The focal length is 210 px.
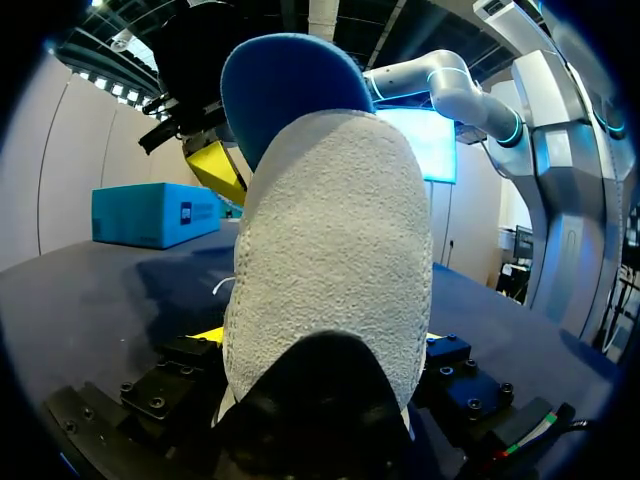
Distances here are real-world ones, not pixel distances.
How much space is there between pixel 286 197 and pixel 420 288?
5.7 cm

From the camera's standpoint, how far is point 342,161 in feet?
0.237

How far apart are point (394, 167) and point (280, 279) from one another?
0.059 metres

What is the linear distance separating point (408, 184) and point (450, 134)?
5.813 feet

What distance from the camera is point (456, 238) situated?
2.131 metres

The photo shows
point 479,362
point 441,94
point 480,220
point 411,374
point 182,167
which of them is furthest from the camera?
point 182,167

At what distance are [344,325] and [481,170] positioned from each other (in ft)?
9.617

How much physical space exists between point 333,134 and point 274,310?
67 millimetres

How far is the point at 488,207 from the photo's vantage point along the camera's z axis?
2.001 meters

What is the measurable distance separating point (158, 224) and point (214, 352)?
402mm

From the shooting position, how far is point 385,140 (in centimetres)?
7.6

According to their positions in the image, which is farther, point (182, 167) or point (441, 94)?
point (182, 167)

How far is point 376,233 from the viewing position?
0.068 meters

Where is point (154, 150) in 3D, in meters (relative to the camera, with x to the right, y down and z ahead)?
(-1.906, -1.101, 1.726)

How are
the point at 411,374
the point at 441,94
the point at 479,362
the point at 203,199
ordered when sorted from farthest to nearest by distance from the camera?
the point at 203,199
the point at 441,94
the point at 479,362
the point at 411,374

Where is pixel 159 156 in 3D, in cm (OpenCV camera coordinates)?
(-189.3, -105.6, 183.0)

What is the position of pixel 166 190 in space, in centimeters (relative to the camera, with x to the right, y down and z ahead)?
(-31.4, -11.3, 34.6)

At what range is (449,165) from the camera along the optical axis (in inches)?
51.73

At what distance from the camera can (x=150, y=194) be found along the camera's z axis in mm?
330

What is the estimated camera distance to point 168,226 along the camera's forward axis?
1.220 feet

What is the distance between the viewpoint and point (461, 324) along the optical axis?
0.181m

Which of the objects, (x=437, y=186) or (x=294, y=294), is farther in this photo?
(x=437, y=186)

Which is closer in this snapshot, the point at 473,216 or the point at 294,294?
the point at 294,294
